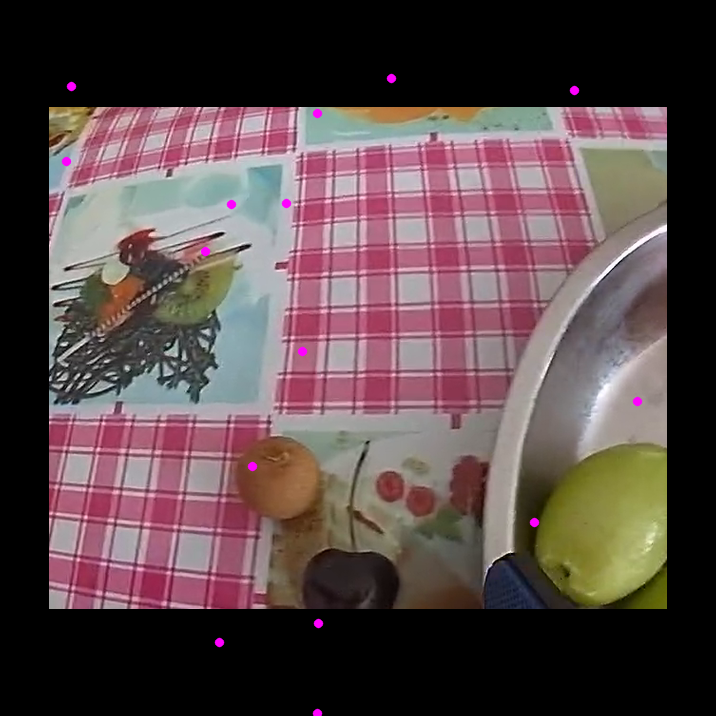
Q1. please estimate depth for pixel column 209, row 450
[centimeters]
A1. 19.6 cm.

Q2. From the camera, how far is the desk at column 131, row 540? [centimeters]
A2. 18.4 cm.

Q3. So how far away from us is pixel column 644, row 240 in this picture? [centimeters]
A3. 17.5 cm.

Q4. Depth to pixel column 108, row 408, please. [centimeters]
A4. 20.9 cm.

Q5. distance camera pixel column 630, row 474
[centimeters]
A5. 14.3 cm.

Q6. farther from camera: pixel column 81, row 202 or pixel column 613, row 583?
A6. Pixel column 81, row 202.

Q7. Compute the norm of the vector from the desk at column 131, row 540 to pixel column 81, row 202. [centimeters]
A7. 17.6 cm.

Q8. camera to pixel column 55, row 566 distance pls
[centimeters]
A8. 18.1 cm.

